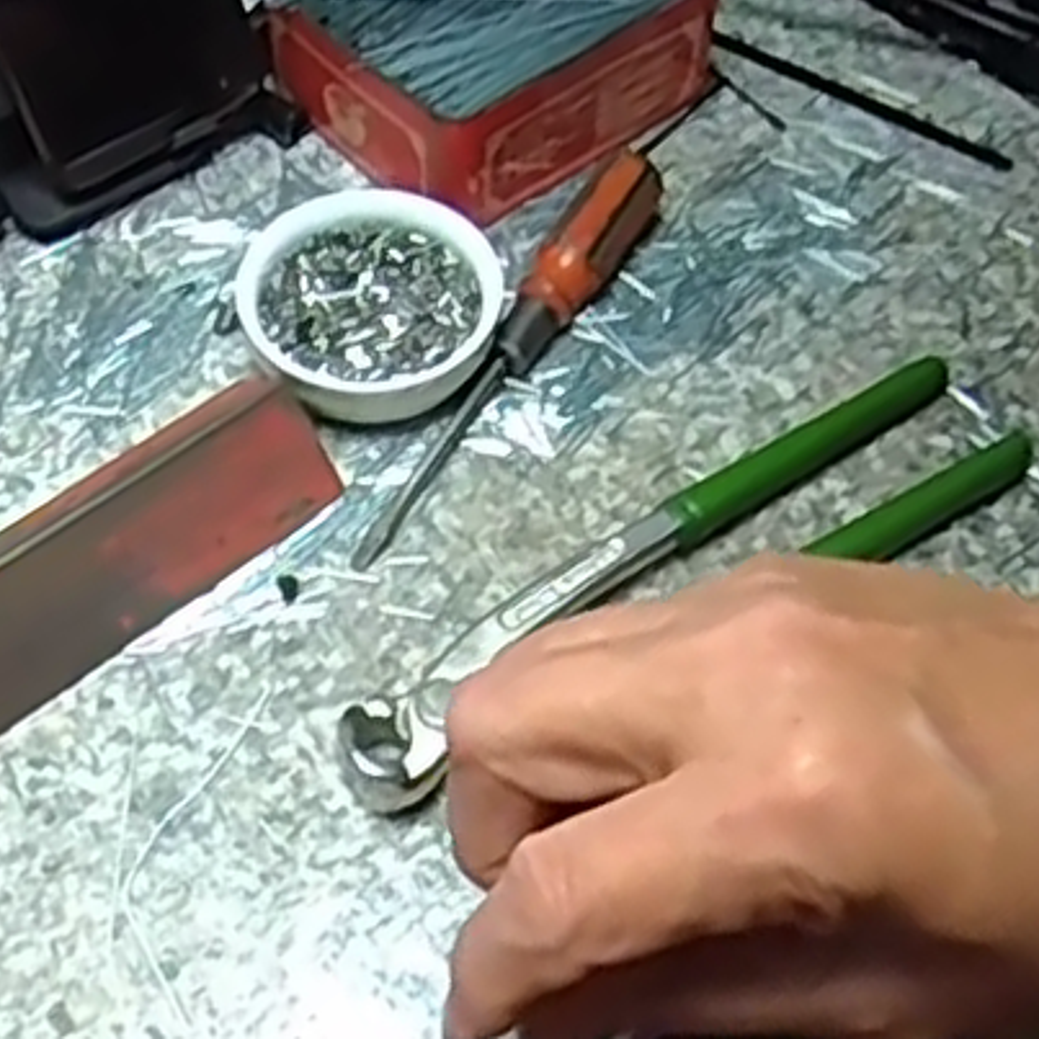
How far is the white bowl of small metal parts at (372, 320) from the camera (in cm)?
42.6
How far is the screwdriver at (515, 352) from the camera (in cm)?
41.8
